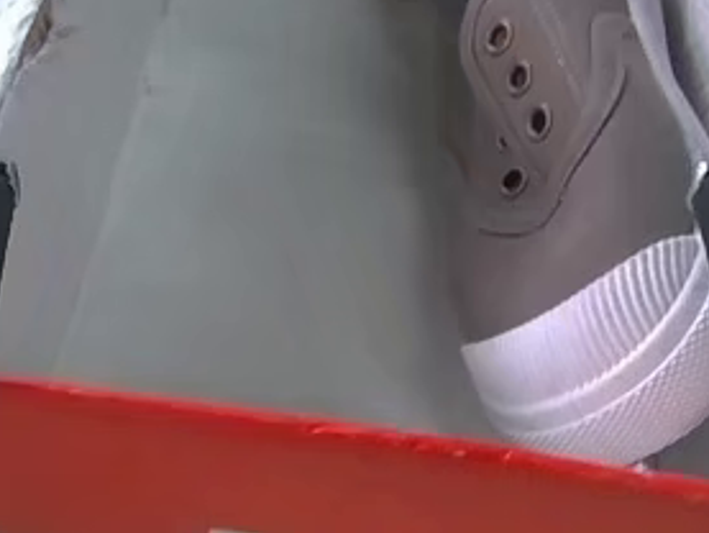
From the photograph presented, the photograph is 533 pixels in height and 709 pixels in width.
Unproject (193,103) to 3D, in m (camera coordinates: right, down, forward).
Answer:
(-0.047, -0.047, 0.286)

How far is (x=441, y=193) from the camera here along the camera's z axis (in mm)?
278

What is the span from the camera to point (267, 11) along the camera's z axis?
12.23 inches

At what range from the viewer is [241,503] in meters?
0.19

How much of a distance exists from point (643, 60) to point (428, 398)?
92 mm

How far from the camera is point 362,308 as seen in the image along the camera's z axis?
25.6cm

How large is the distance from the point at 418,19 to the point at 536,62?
9.6 centimetres

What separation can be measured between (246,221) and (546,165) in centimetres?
8.5

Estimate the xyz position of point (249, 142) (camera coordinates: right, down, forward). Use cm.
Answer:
(-3.0, -3.5, 28.1)

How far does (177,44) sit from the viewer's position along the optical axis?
0.30m

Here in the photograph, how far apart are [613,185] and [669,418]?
4.6 centimetres

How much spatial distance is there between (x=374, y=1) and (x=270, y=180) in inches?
3.21

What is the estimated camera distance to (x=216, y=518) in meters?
0.19

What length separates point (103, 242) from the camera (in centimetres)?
25.7

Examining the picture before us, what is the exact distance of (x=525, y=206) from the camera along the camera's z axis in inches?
8.73

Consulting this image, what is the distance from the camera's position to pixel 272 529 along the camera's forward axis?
0.20 meters

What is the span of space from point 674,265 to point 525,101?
0.06 metres

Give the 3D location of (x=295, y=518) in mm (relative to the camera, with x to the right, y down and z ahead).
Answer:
(-11, 46, 190)
